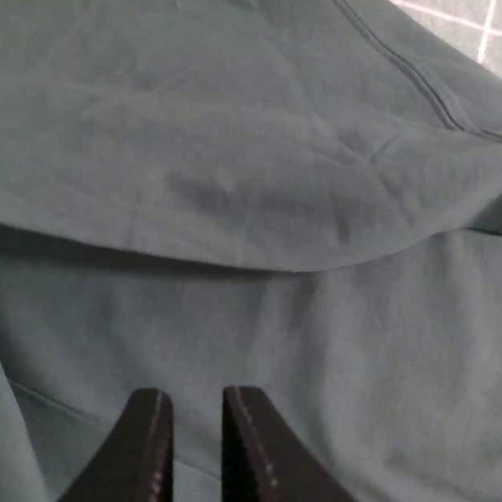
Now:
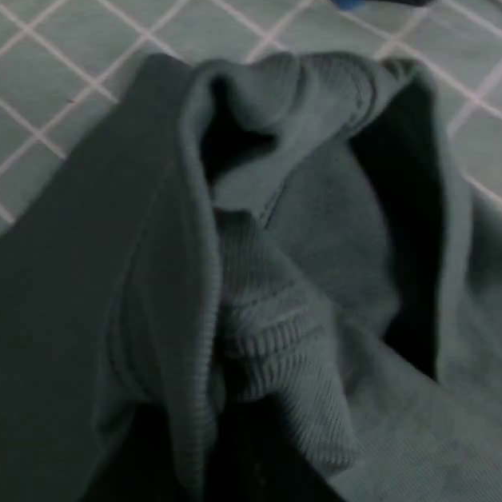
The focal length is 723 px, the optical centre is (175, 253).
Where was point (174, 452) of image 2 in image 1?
on the gripper
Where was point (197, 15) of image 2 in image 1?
out of view
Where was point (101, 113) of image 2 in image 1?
out of view
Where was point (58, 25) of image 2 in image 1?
out of view
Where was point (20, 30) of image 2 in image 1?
out of view
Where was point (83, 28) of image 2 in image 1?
out of view
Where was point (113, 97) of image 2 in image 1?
out of view
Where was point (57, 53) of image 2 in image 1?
out of view
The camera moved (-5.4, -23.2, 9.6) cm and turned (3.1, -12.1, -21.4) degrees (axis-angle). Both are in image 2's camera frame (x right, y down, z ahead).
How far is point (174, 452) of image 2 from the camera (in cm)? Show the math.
Match in image 1: it moves with the camera, so can't triangulate
Depth by eye: about 9.1 cm
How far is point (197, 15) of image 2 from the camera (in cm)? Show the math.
Match in image 1: out of view, so can't triangulate
Depth by eye: about 37.0 cm
